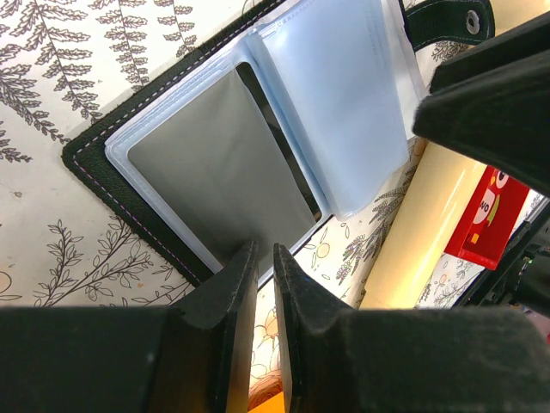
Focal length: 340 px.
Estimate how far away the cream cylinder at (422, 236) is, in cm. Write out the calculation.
Physical size ≈ 3.2 cm
Opposite edges: (393, 223), (445, 246)
Size in pixels = √((445 − 393)² + (246 − 223)²) = 57 px
Depth = focal length × physical size / size in pixels = 340 × 3.2 / 57 = 19.1 cm
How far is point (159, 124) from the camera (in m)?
0.11
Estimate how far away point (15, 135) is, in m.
0.10
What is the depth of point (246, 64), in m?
0.12
